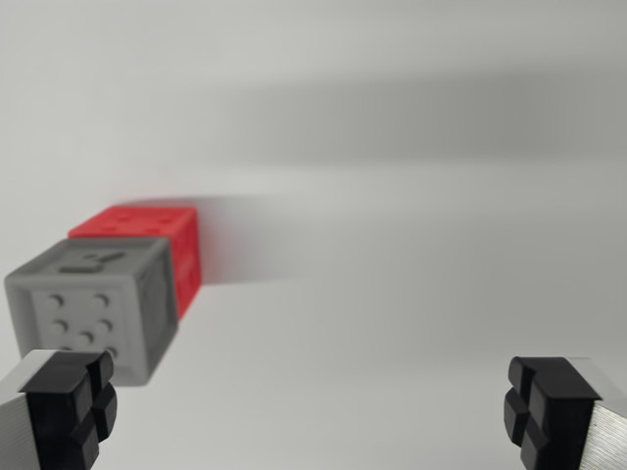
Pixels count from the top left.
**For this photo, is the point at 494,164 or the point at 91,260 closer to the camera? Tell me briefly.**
It looks like the point at 91,260 is nearer.

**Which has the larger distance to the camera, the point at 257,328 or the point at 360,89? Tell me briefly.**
That's the point at 257,328.

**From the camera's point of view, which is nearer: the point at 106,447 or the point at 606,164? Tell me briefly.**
The point at 606,164 is closer.

